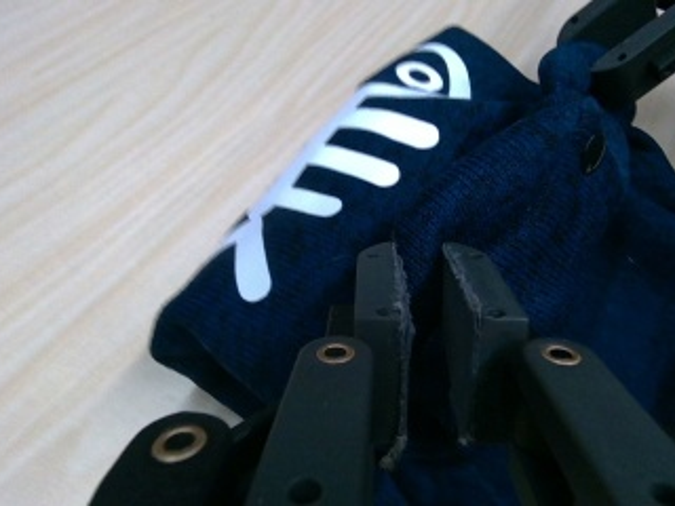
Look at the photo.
How much farther from the camera is the surface at 100,359 than the surface at 441,138? Report lengths in centimetres. Digits only.

3.6

Work out how far the surface at 391,216 is from the camera's viewpoint. Report lengths in centimetres. Digits only.

11.9

What's the z-distance of the surface at 509,148 from the camera? Report lengths in centimetres. Digits only.

11.2

Is it the surface at 338,197 or the surface at 211,173 that's farther from the camera?

surface at 211,173

More than 5 cm between the camera and the surface at 252,359? True or false?

true

